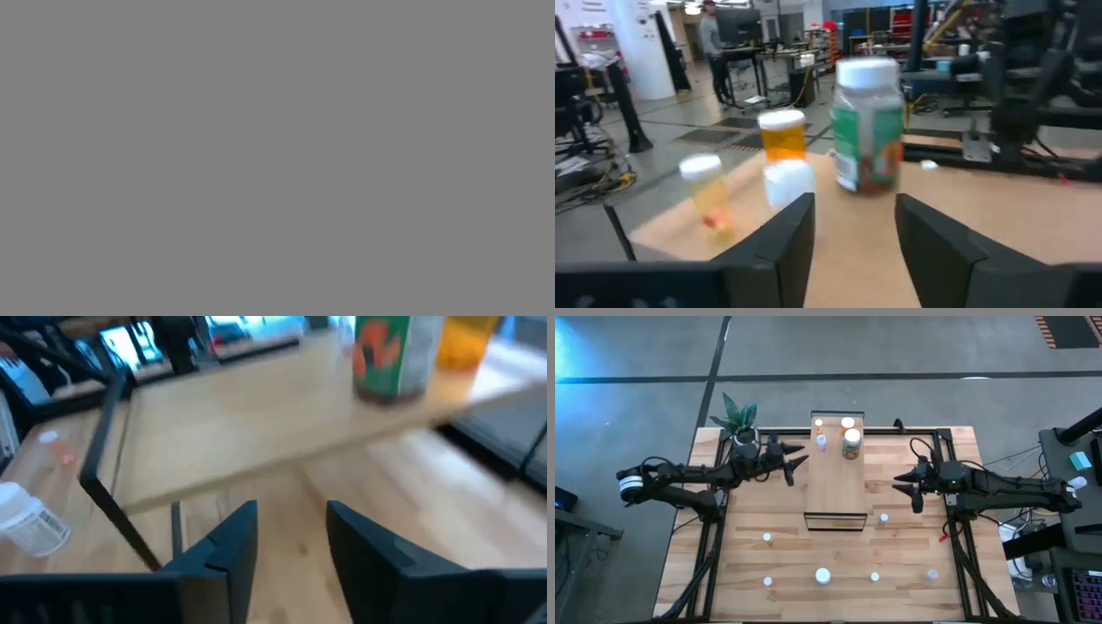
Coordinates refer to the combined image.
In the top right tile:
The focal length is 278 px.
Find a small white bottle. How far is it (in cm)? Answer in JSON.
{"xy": [787, 181], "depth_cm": 16.8}
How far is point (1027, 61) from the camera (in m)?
0.37
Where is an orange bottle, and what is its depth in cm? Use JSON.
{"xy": [783, 134], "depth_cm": 26.1}
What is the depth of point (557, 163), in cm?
250.1
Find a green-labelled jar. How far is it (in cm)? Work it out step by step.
Location: (869, 124)
Edge pixels: (832, 124), (903, 124)
Size in pixels = 903 − 832 = 71 px
True size ≈ 6.1 cm
Depth = focal length × true size / size in pixels = 278 × 6.1 / 71 = 23.9 cm
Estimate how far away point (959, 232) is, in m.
0.07
